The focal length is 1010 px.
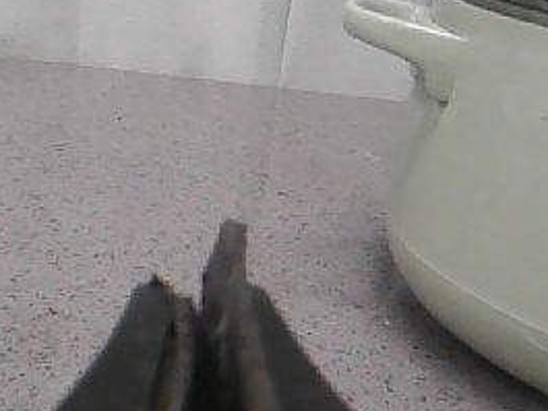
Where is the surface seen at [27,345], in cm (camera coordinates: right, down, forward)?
(-8.6, 4.9, 35.5)

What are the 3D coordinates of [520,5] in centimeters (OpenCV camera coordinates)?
(8.1, -6.6, 33.7)

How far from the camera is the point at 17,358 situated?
1.130ft

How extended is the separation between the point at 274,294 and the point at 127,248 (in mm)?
72

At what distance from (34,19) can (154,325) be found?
2.233 feet

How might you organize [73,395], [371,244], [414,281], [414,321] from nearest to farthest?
[73,395] → [414,281] → [414,321] → [371,244]

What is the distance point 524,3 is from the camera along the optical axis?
336 mm

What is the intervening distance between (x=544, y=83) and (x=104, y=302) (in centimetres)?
18.3

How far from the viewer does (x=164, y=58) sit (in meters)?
0.778

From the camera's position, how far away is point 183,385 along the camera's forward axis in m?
0.111

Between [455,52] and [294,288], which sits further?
[294,288]

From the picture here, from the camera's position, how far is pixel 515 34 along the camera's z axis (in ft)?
1.103

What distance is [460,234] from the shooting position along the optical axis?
360 mm

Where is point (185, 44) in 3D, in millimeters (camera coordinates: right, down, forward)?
(-69, -125, 774)

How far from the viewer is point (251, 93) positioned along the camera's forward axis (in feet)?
2.492

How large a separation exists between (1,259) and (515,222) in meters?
0.209

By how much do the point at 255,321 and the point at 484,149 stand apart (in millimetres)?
250

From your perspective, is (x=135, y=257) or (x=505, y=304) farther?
(x=135, y=257)

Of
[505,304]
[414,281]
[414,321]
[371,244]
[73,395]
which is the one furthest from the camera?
[371,244]

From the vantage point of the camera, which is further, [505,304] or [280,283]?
[280,283]

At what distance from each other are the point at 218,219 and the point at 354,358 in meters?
0.139

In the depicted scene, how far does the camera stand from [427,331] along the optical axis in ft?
1.349

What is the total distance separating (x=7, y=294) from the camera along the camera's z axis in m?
0.390
